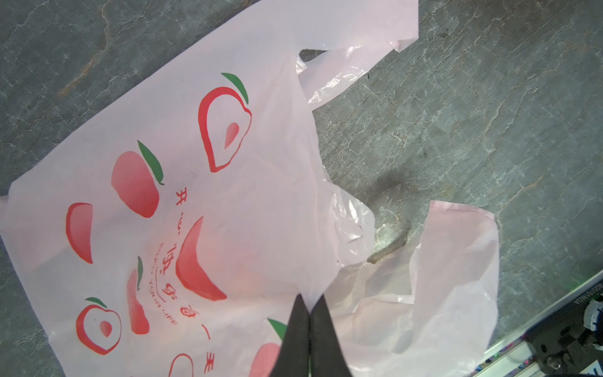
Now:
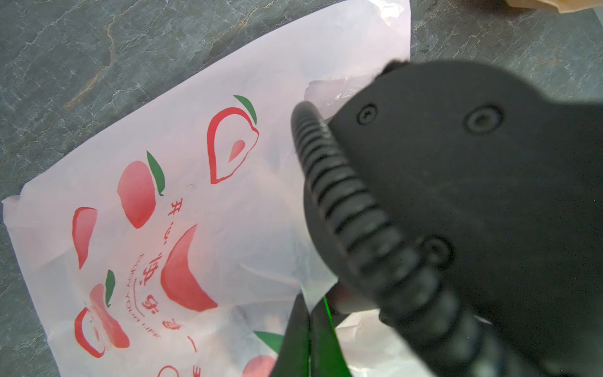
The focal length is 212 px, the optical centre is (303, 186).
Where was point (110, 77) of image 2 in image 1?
[106, 62]
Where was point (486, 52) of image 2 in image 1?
[511, 37]
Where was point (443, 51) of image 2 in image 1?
[463, 35]
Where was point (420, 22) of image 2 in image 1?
[439, 3]
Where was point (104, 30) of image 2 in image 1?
[99, 11]
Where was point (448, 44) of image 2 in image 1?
[469, 27]
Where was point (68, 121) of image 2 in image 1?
[63, 109]
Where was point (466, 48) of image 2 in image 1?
[489, 32]
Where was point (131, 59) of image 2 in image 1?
[127, 43]
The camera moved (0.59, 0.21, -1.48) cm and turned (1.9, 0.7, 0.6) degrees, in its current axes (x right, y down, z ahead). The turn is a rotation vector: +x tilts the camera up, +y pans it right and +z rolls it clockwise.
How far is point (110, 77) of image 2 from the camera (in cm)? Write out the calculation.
Same point in image 1: (106, 62)
Lens distortion: small, but non-square pixels can throw off triangulation
Depth by eye ≈ 26.4 cm
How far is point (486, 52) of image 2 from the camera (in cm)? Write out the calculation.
Same point in image 1: (511, 37)
Lens distortion: small, but non-square pixels can throw off triangulation
Depth by eye ≈ 29.6 cm
